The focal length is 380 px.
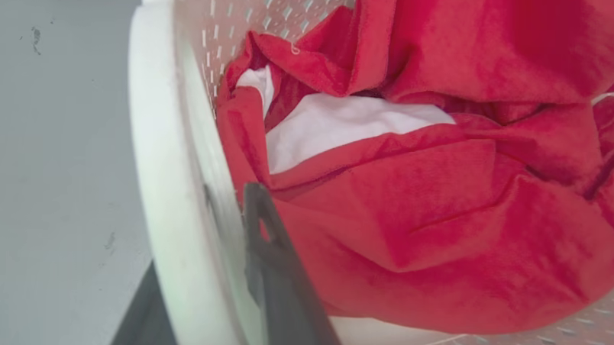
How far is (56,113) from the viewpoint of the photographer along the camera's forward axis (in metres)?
0.437

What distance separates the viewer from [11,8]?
1.467 ft

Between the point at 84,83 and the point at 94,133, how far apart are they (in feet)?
0.234

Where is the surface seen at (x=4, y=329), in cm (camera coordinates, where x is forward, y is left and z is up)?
(38.0, 35.6, -18.9)

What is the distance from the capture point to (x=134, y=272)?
42.3cm

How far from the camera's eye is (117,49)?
46.6cm

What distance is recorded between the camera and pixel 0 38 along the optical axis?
438 millimetres

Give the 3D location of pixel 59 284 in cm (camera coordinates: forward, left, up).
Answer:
(40.3, 29.5, -13.6)

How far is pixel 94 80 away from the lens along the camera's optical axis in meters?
0.454

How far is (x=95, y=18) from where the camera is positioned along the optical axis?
1.535 feet

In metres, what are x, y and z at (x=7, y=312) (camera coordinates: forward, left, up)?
(0.385, 0.355, -0.169)

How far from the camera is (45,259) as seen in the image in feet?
1.326

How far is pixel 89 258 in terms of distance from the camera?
0.415 meters
